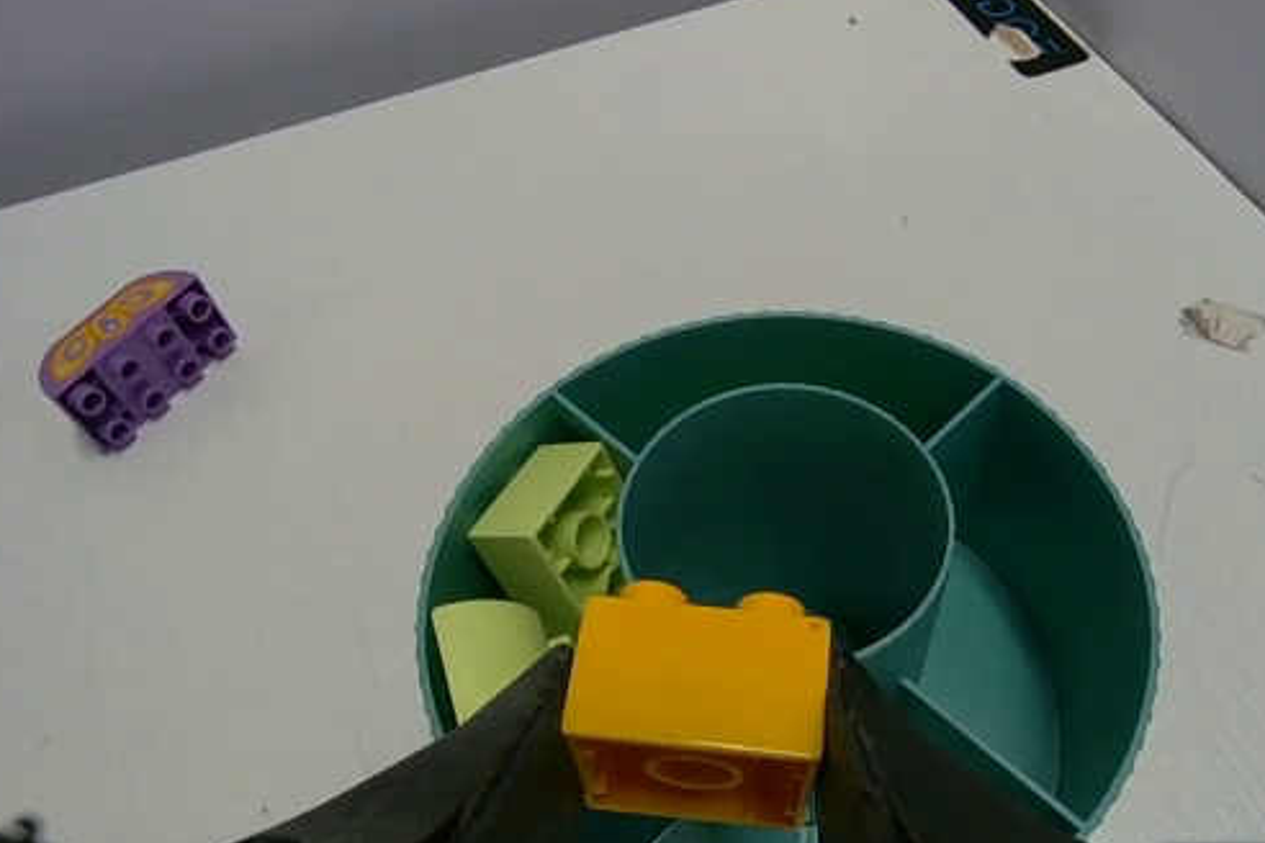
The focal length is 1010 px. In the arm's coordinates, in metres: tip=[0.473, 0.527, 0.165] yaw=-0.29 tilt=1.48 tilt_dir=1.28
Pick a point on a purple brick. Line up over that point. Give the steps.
Purple brick: at (145, 345)
Going straight down, the gripper lands at: (701, 671)
Gap right in the image ≈ -0.200 m
Gap up in the image ≈ 0.180 m
Image right, in the arm's axes = (cos(yaw), sin(yaw)) = (cos(-0.29), sin(-0.29)) = (0.958, -0.286)
Image up, in the arm's axes = (-sin(yaw), cos(yaw)) = (0.286, 0.958)
Move = gap right * image right + gap up * image up = -0.200 * (0.958, -0.286) + 0.180 * (0.286, 0.958) = (-0.140, 0.230) m
New position = tip + move = (0.473, 0.527) + (-0.140, 0.230) = (0.333, 0.757) m
Distance to move = sqrt((-0.140)^2 + 0.230^2) = 0.269 m
Lined up before the move (within 0.02 m)? 0.269 >= 0.02, so no
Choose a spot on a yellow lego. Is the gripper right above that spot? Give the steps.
Yellow lego: at (695, 700)
Going straight down, the gripper lands at: (701, 671)
Gap right in the image ≈ 0.000 m
Gap up in the image ≈ -0.015 m
Image right, in the arm's axes = (cos(yaw), sin(yaw)) = (cos(-0.29), sin(-0.29)) = (0.958, -0.286)
Image up, in the arm's axes = (-sin(yaw), cos(yaw)) = (0.286, 0.958)
Move = gap right * image right + gap up * image up = 0.000 * (0.958, -0.286) + (-0.015) * (0.286, 0.958) = (-0.004, -0.014) m
New position = tip + move = (0.473, 0.527) + (-0.004, -0.014) = (0.469, 0.513) m
Distance to move = sqrt((-0.004)^2 + (-0.014)^2) = 0.015 m
Lined up (within 0.02 m)? 0.015 < 0.02, so yes
